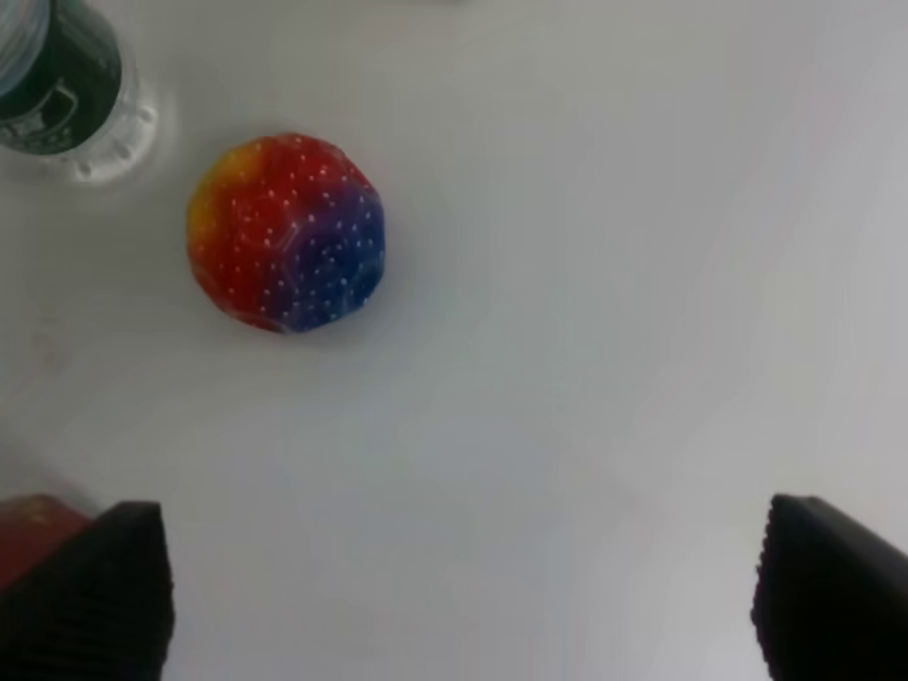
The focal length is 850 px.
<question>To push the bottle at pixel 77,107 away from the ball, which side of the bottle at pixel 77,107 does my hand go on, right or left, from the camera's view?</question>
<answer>Right</answer>
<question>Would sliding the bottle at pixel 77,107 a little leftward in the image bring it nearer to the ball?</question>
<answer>No</answer>
